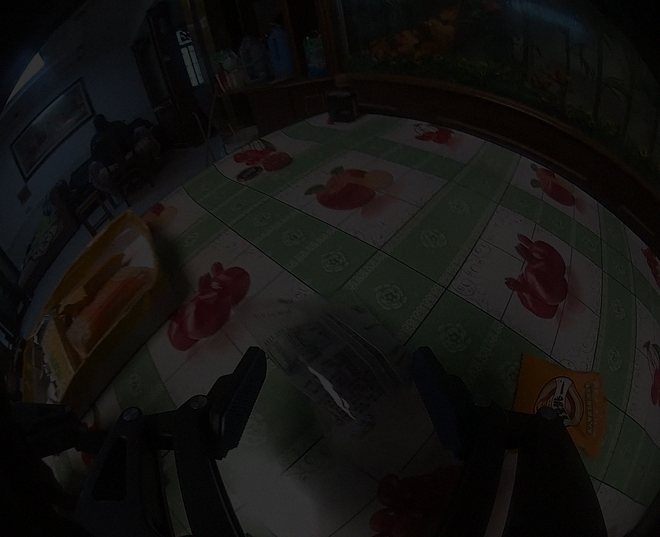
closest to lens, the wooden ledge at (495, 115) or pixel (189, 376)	pixel (189, 376)
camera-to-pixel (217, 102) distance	1553 millimeters
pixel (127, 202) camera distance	2174 millimeters
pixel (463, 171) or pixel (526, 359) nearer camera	pixel (526, 359)
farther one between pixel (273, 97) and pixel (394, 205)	pixel (273, 97)
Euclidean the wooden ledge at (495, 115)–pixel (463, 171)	777 millimeters
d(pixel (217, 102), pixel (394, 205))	2228 millimeters
